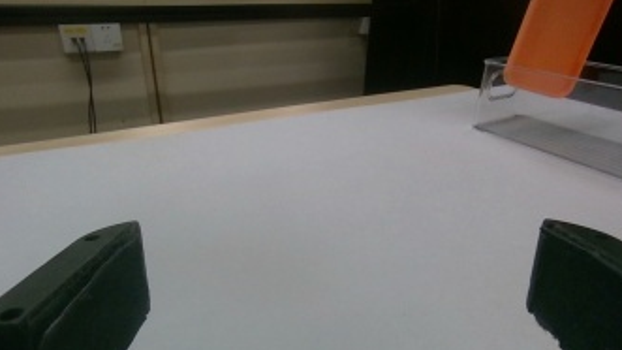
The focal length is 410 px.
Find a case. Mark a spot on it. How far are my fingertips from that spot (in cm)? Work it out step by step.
Where the fingertips would meet: pixel (332, 238), depth ≈ 11.4 cm
Case: pixel (557, 32), depth ≈ 41.0 cm
Ahead = object depth − fingertip depth = 41.0 − 11.4 = 29.6 cm
Right of the fingertips ≈ 25.3 cm
Down from the fingertips ≈ -18.8 cm
Distance = √(ahead² + right² + down²) = √(29.6² + 25.3² + (-18.8)²) = 43.2 cm
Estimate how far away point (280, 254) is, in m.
0.248
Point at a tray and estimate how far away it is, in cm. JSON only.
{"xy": [592, 127], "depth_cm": 36.9}
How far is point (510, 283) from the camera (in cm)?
23.1
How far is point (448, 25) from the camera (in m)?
1.408
